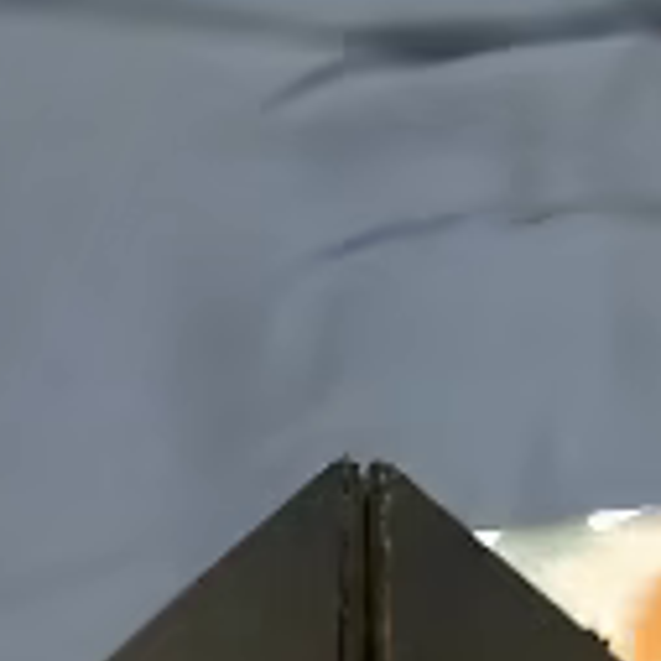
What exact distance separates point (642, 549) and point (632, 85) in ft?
0.42

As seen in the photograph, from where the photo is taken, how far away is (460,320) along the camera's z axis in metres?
0.30

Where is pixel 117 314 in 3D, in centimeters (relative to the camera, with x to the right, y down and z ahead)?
(-4.4, -0.3, 25.9)

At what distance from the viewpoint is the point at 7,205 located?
0.24 m

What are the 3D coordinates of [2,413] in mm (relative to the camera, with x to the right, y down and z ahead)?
(-65, 16, 250)

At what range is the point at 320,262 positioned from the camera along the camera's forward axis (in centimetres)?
28.0

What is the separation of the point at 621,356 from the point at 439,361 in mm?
59

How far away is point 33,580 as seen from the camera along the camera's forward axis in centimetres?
26.0

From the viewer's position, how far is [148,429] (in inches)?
10.51

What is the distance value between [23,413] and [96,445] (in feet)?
0.06

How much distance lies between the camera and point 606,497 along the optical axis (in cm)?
33.7

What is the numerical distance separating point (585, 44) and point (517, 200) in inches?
1.68

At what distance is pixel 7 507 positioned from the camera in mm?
255

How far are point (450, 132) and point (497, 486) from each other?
0.09 metres

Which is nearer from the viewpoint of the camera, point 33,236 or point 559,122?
point 33,236

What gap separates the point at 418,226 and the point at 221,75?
6.1cm

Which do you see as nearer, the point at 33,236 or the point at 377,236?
the point at 33,236

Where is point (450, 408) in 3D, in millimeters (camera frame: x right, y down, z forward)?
(29, 19, 306)

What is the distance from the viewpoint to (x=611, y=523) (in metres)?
0.34

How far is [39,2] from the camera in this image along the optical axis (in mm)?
240
